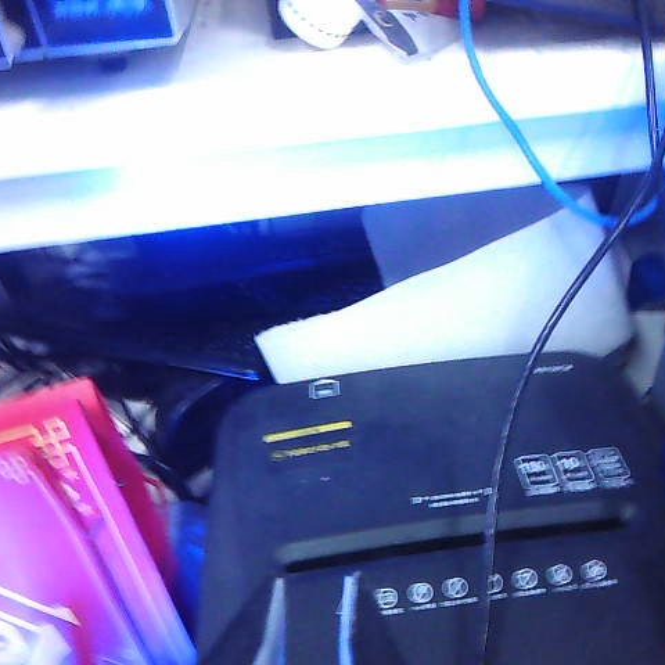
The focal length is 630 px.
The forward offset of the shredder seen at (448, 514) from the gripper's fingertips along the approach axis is 23.1 cm.
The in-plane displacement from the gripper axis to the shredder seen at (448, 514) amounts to 5.4 cm to the right and 24.0 cm down.
